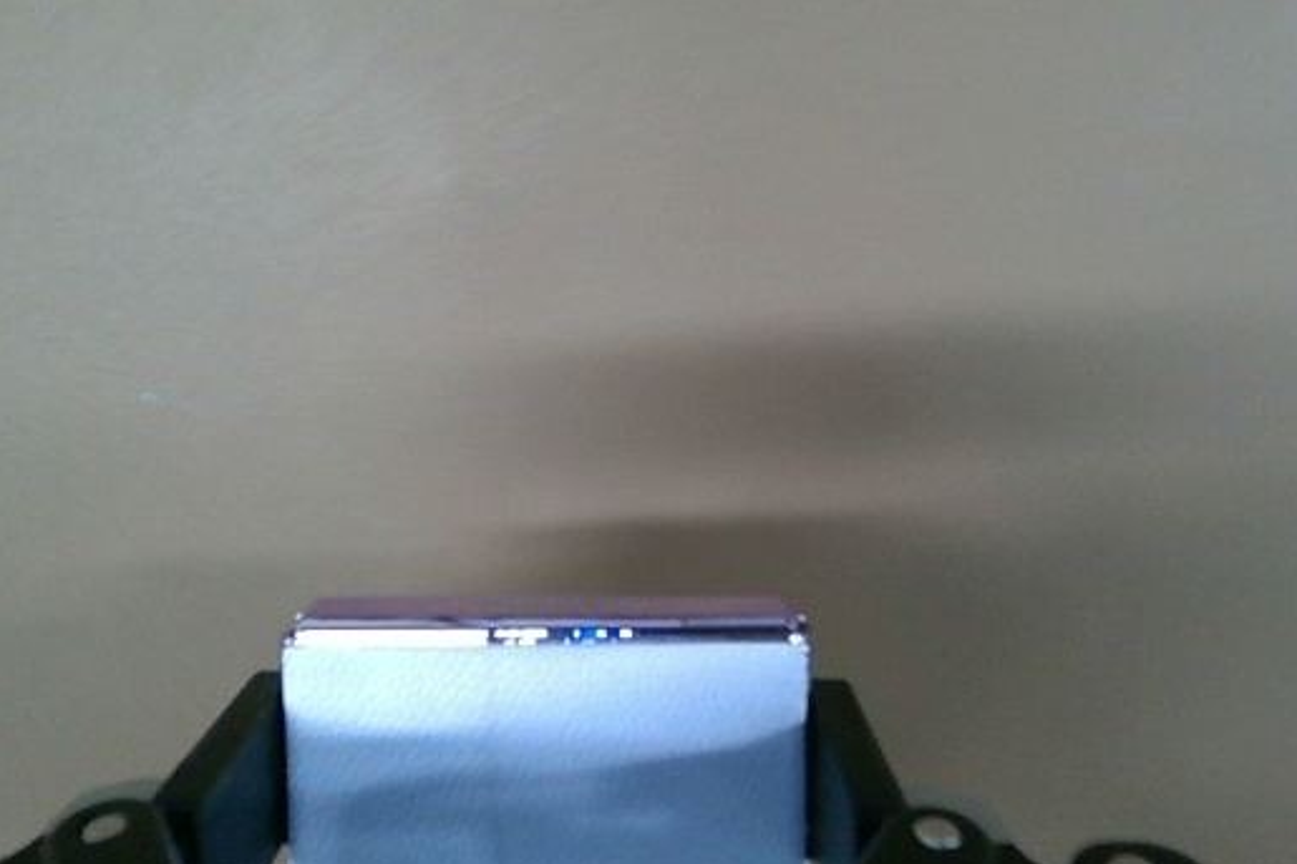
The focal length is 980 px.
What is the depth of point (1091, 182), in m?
0.230
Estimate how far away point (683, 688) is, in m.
0.136
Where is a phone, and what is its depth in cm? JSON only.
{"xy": [532, 777], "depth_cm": 13.6}
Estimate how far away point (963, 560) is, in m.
0.239
